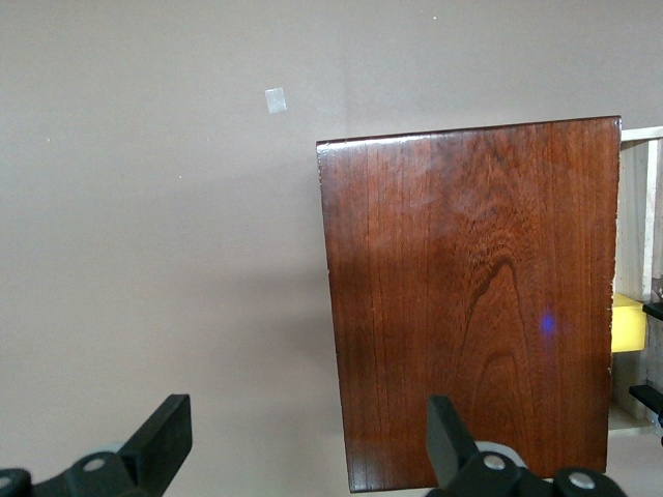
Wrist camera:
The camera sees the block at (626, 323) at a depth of 40.6 cm.
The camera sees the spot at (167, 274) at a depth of 57.1 cm.
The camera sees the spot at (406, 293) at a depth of 36.1 cm.
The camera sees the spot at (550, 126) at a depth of 33.6 cm.
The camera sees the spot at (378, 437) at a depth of 38.7 cm.
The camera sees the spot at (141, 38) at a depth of 51.4 cm.
